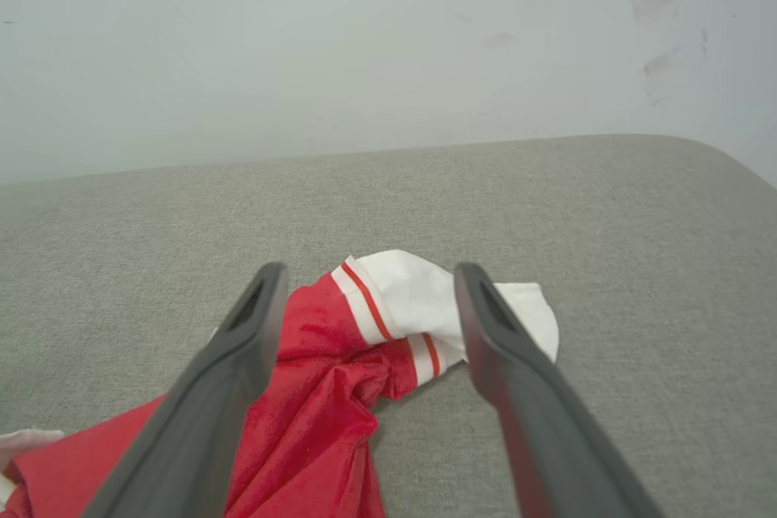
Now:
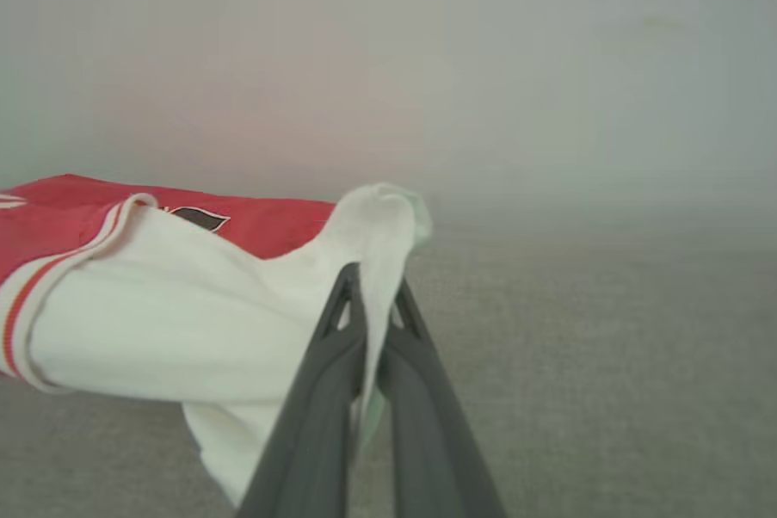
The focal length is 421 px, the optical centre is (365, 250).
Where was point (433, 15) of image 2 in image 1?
[411, 28]
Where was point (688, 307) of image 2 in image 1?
[551, 143]
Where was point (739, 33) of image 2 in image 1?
[571, 25]
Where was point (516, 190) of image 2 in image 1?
[469, 132]
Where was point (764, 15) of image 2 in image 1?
[581, 14]
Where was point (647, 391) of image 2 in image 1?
[528, 163]
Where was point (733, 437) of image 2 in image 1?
[565, 170]
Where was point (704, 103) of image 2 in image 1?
[563, 66]
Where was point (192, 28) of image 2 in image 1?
[276, 44]
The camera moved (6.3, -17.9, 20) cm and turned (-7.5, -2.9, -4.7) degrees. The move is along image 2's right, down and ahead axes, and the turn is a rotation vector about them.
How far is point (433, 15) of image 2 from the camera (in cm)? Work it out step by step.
Match in image 1: (411, 28)
Lens distortion: small
Corrected for the turn = (411, 28) rotated by (7.5, 2.9, 4.7) degrees = (460, -44)
Shift in y = -44 - 15 = -59 px
Pixels from centre = -44 - 250 = -294 px
Depth = (focal length × move down - pixels from centre × move ahead) / shift = (421 × (-17.9) - (-294) × 20) / (-59) = (-7535.9 - (-5880)) / (-59) = -1655.9 / (-59) = 28.1 cm
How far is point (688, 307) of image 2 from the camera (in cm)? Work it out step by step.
Match in image 1: (551, 143)
Lens distortion: too large to triangulate
Depth ≈ 20.8 cm
